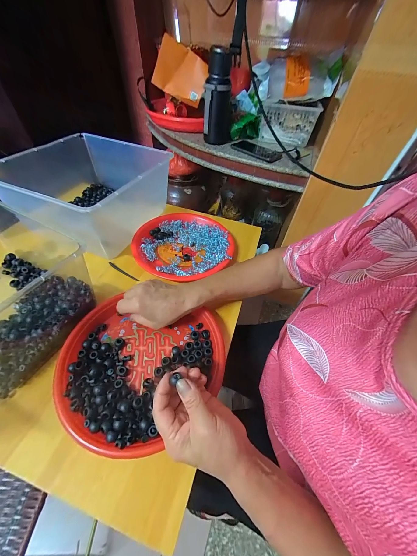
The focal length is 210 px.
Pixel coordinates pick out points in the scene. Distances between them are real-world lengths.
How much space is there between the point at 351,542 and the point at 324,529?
0.04 meters

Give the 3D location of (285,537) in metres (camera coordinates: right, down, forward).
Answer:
(0.071, 0.243, 0.195)

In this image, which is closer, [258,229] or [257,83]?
[258,229]

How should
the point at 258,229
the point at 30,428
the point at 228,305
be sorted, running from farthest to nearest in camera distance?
the point at 258,229 > the point at 228,305 > the point at 30,428

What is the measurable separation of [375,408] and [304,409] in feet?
0.20

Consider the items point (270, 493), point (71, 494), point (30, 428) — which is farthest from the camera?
point (30, 428)

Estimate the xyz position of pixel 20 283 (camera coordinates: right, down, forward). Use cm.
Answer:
(-36.2, 1.1, 40.2)

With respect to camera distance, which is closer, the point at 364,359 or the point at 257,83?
the point at 364,359

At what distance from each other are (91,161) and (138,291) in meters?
0.51

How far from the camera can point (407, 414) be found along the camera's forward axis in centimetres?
14.6

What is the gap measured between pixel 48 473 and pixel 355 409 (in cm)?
33.7

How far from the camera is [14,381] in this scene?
28.5 cm

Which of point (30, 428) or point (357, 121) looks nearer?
point (30, 428)

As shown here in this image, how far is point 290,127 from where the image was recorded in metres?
0.75

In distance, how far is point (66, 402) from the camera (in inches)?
10.61

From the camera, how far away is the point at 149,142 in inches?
49.00

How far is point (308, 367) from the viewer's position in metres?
0.22

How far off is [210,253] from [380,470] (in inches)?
16.18

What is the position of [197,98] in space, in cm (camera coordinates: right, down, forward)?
(-4.1, -63.9, 74.1)

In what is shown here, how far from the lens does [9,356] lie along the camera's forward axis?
0.998ft

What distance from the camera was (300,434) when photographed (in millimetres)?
194

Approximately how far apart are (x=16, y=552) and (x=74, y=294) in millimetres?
394

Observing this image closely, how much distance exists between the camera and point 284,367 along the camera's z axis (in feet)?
0.80
